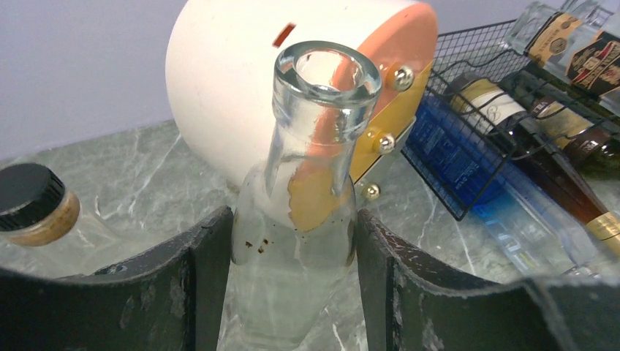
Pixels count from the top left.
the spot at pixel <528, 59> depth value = 443 mm.
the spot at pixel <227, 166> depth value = 301 mm.
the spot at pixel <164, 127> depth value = 502 mm.
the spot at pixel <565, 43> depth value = 400 mm.
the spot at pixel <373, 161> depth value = 339 mm.
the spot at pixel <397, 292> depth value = 76 mm.
